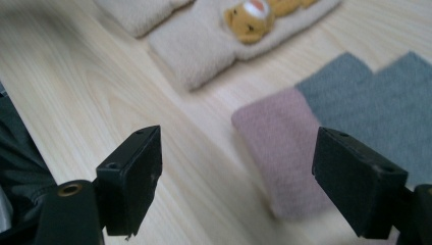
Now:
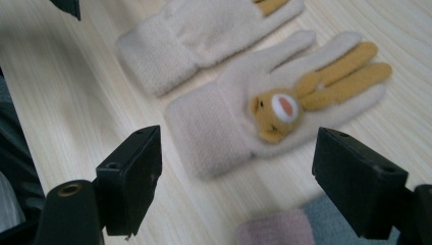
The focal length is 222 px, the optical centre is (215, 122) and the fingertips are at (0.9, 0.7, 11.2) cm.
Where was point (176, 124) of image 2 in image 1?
[159, 46]
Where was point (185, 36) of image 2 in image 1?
out of view
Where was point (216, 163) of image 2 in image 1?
[203, 67]
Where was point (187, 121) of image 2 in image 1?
[170, 41]
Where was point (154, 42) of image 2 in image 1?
out of view
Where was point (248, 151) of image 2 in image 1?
[231, 51]
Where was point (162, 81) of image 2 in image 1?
[141, 18]
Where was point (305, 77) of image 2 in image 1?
out of view
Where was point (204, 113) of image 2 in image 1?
[184, 33]
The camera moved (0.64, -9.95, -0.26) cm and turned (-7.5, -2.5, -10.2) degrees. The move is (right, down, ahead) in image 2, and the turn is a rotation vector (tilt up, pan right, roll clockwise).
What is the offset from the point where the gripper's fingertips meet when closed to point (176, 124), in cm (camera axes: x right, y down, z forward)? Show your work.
In image 1: (159, 46)
Lens distortion: small
Without the rotation = (159, 46) rotated by (7.5, 2.5, 10.2) degrees = (184, 4)
Parallax in y = 4 - 124 = -120 px
Pixels from centre = 4 - 122 = -118 px
Depth = (focal length · move down - pixels from centre · move ahead) / parallax = (222 · (-9.95) - (-118) · (-0.26)) / (-120) = (-2208.9 - 30.68) / (-120) = -2239.58 / (-120) = 18.7 cm
Right of the camera = (x - centre x) · depth / focal length = (176 - 215) · 18.7 / 222 = -3.3 cm
Down from the camera = (y - centre y) · depth / focal length = (124 - 122) · 18.7 / 222 = 0.2 cm
From the fingertips = (right, down, depth) - fingertips = (-3.3, 0.2, 18.7) - (0.9, 0.7, 11.2) = (-4.2, -0.5, 7.5) cm
Between the fingers? no
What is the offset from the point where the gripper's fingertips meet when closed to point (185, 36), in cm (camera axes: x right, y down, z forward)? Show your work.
In image 1: out of view, so can't triangulate
Estimated depth ≈ 20.9 cm
Right of the camera = (x - centre x) · depth / focal length = (185 - 215) · 20.9 / 222 = -2.8 cm
Down from the camera = (y - centre y) · depth / focal length = (36 - 122) · 20.9 / 222 = -8.1 cm
From the fingertips = (right, down, depth) - fingertips = (-2.8, -8.1, 20.9) - (0.9, 0.7, 11.2) = (-3.7, -8.8, 9.7) cm
Between the fingers? no
